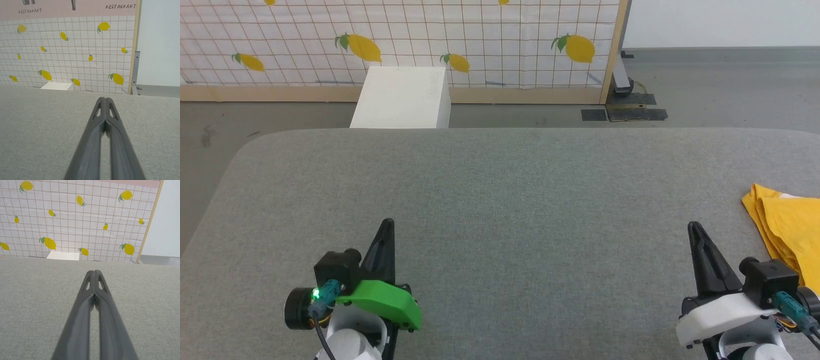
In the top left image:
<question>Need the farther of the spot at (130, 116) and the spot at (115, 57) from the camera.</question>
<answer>the spot at (115, 57)</answer>
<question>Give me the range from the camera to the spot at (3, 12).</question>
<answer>88.9 cm.</answer>
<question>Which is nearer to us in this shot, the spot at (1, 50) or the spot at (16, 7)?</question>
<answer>The spot at (16, 7).</answer>
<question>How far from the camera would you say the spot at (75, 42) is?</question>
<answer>Close to 87.2 cm.</answer>
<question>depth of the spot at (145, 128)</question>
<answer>I'd estimate 27.5 cm.</answer>
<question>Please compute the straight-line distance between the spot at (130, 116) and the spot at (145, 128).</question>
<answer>Roughly 5.1 cm.</answer>
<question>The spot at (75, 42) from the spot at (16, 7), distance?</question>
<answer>My estimate is 45.6 cm.</answer>
